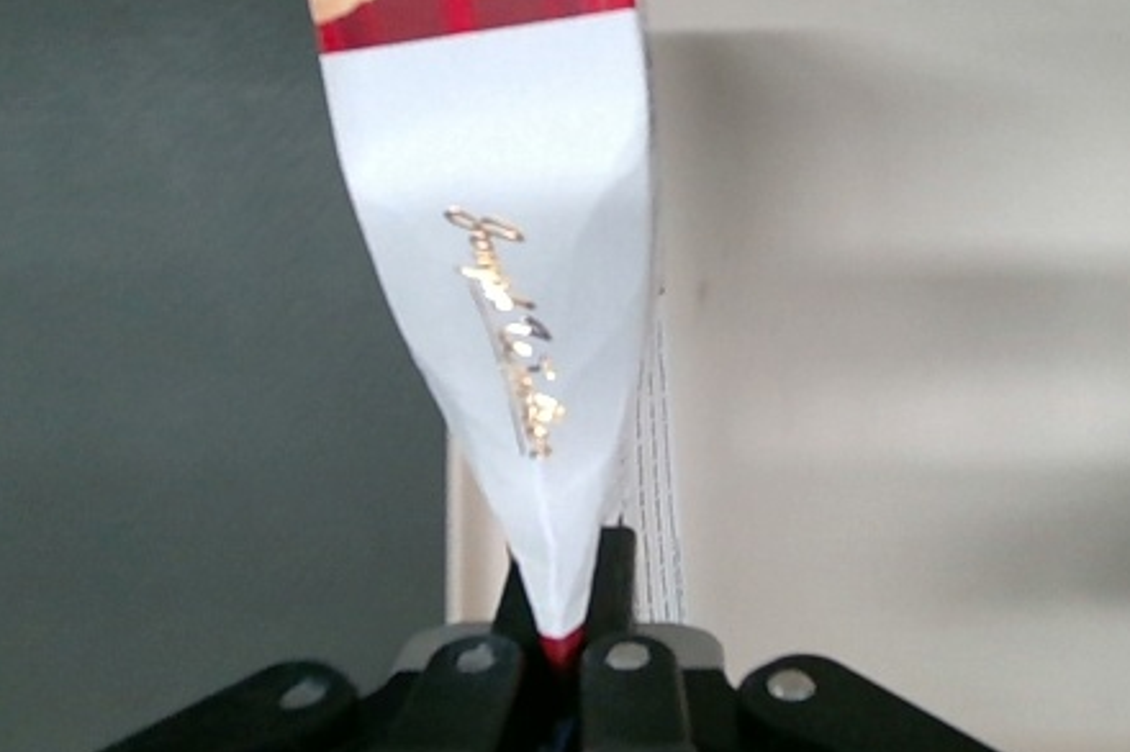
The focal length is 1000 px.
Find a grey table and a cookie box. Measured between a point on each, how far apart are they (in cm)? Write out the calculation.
Grey table: pixel (98, 263), depth ≈ 28.7 cm
Cookie box: pixel (494, 183), depth ≈ 12.1 cm
Offset across the image ≈ 14.0 cm
Depth offset = 28.7 − 12.1 = 16.6 cm
Total distance = √(offset across the image² + depth offset²) = √(14.0² + 16.6²) = 21.7 cm
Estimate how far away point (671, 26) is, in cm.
27.8
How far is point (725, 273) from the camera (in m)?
0.281
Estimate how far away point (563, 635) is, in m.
0.126
